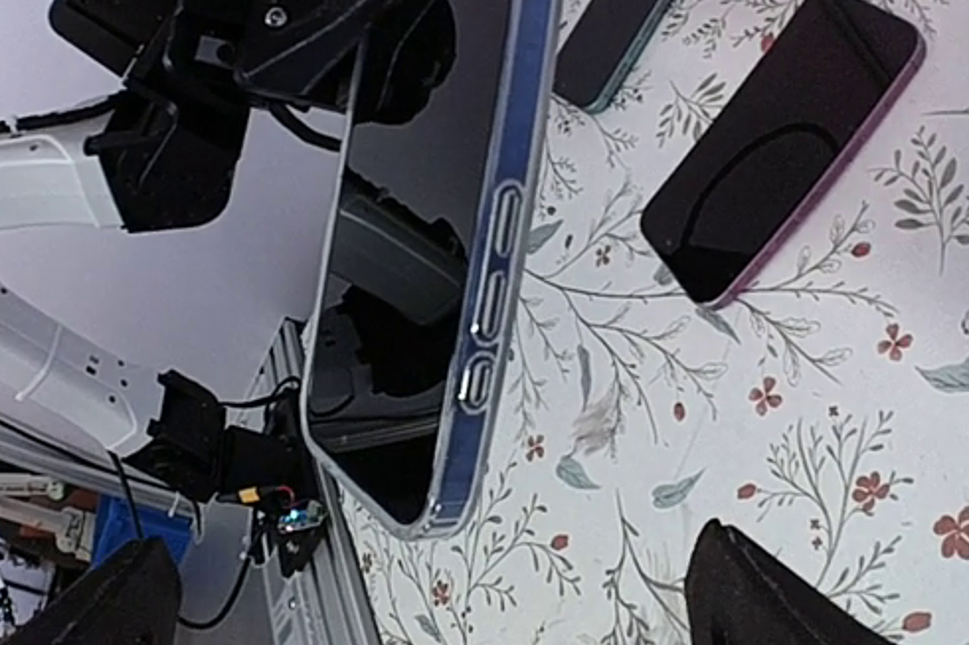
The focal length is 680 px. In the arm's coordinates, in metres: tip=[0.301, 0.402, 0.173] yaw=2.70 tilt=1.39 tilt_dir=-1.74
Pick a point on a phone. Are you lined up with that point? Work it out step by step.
Phone: pixel (841, 60)
Going straight down, the gripper lands at: (863, 604)
Error right in the picture ≈ 0.088 m, ignoring height (the point only appears left of the landing spot because of the viewpoint)
Error up in the picture ≈ 0.183 m
Picture right, in the arm's axes = (cos(yaw), sin(yaw)) = (cos(2.70), sin(2.70)) = (-0.904, 0.427)
Picture up, in the arm's axes = (-sin(yaw), cos(yaw)) = (-0.427, -0.904)
Move = error right * picture right + error up * picture up = 0.088 * (-0.904, 0.427) + 0.183 * (-0.427, -0.904) = (-0.158, -0.128) m
Goal = tip + move = (0.301, 0.402) + (-0.158, -0.128) = (0.143, 0.274) m
Length of the move = sqrt((-0.158)^2 + (-0.128)^2) = 0.203 m
Lined up (within 0.02 m)? 0.203 >= 0.02, so no
